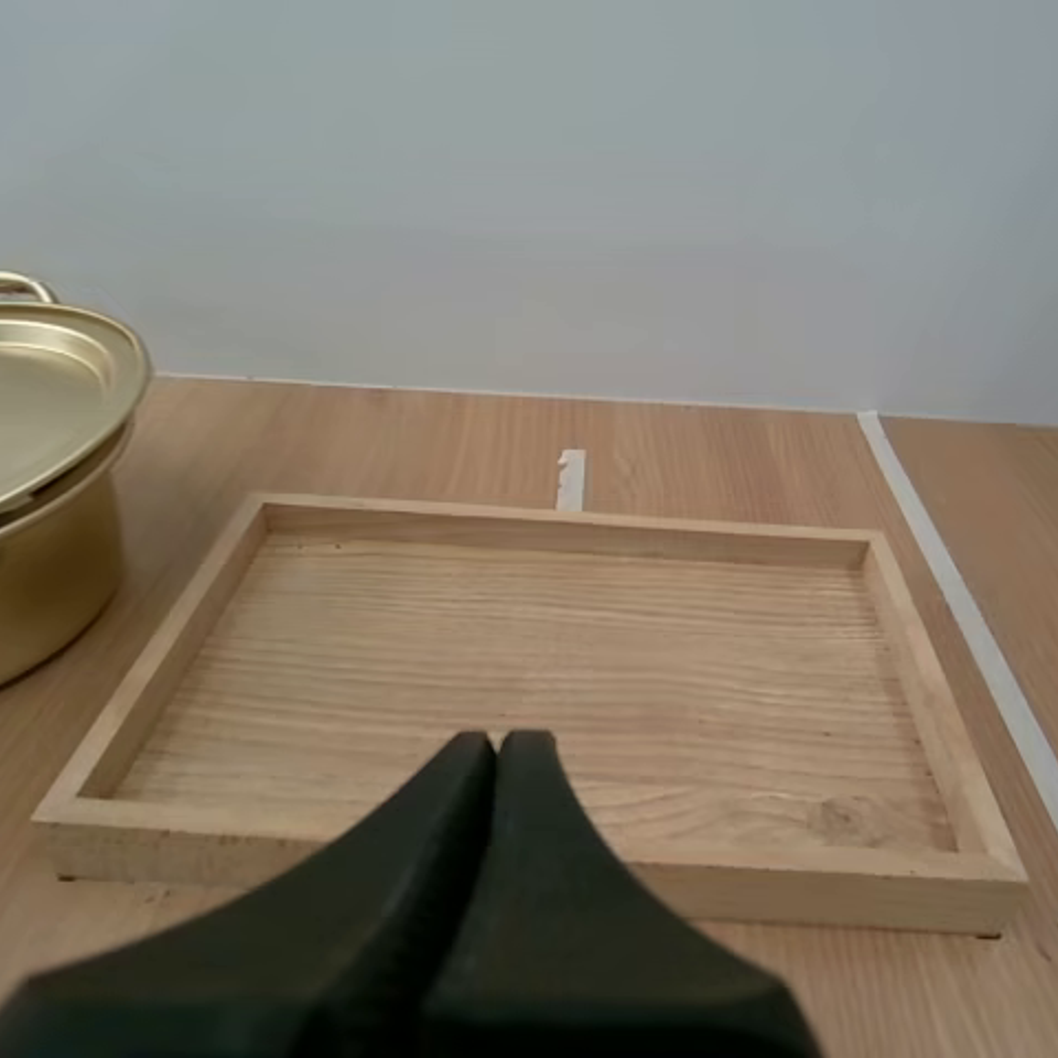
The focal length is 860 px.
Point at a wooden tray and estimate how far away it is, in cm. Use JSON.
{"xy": [549, 640], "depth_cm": 31.0}
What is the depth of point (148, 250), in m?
0.442
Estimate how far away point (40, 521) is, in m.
0.259
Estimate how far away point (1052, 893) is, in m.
0.244
